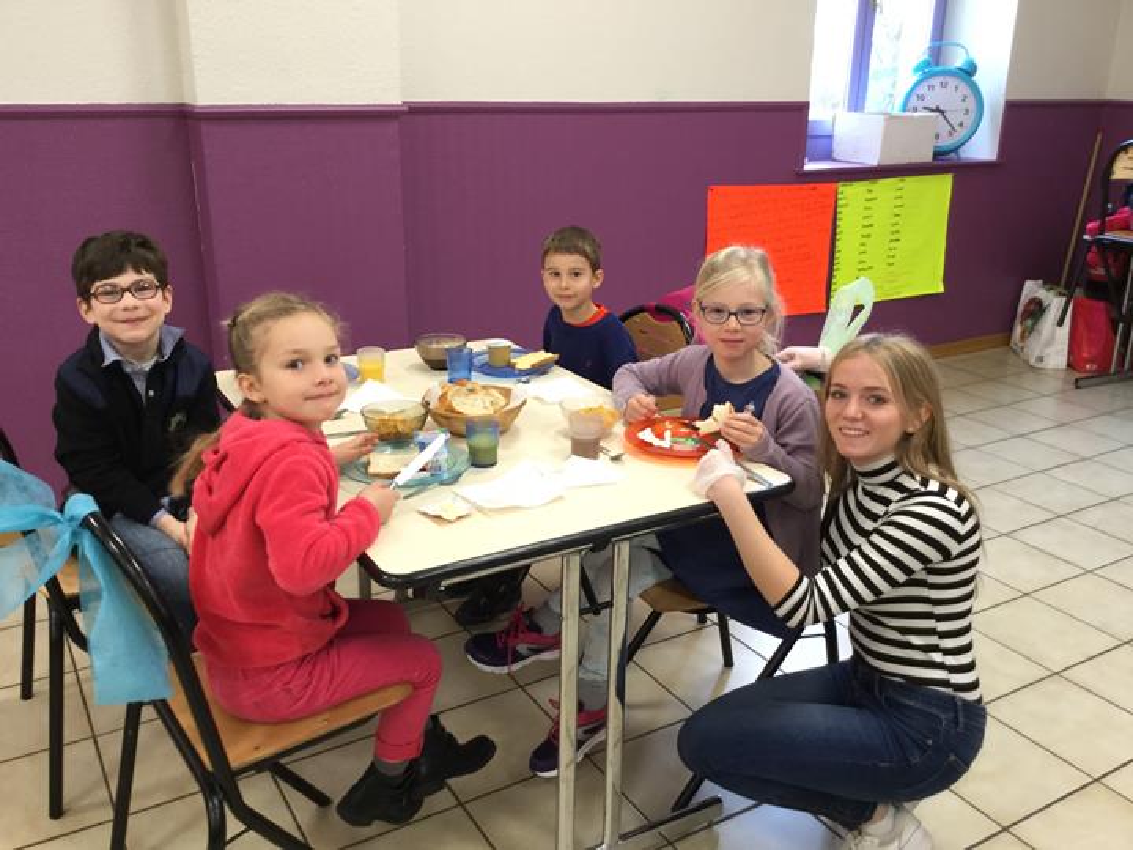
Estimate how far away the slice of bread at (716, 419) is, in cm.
181.8
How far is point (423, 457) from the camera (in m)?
1.69
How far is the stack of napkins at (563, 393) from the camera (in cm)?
227.5
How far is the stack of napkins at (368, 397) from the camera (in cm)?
218.9
